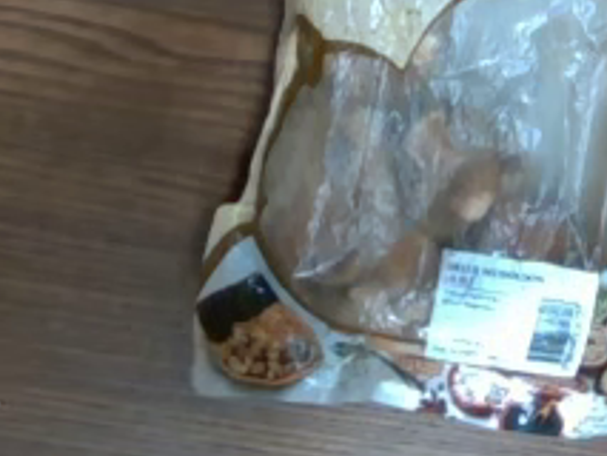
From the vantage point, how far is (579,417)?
1.011ft

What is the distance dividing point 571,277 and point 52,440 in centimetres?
19.1

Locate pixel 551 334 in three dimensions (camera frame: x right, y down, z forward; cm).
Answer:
(7.7, 3.3, 28.6)

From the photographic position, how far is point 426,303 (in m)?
0.288

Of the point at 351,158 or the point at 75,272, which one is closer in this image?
the point at 351,158

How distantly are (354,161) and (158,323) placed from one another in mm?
99

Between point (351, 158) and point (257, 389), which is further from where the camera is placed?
point (257, 389)

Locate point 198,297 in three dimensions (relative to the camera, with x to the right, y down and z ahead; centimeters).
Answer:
(-3.2, 2.1, 30.3)

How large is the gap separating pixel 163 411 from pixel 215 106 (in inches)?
4.32

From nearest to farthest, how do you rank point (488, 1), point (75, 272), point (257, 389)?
point (488, 1) < point (257, 389) < point (75, 272)

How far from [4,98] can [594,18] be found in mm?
194

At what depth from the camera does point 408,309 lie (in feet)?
0.952

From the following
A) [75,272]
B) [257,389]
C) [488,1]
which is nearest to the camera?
[488,1]

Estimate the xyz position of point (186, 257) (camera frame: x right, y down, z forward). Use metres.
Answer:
(-0.039, 0.009, 0.327)

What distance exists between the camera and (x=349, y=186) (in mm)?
283

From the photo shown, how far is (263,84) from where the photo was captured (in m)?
0.310

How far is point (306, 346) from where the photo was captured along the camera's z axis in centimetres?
30.6

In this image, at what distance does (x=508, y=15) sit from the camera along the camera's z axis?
267mm

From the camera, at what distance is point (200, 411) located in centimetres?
34.1

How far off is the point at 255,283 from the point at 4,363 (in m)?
0.100

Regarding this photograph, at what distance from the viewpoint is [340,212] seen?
0.285 m

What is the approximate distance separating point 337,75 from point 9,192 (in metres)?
0.125
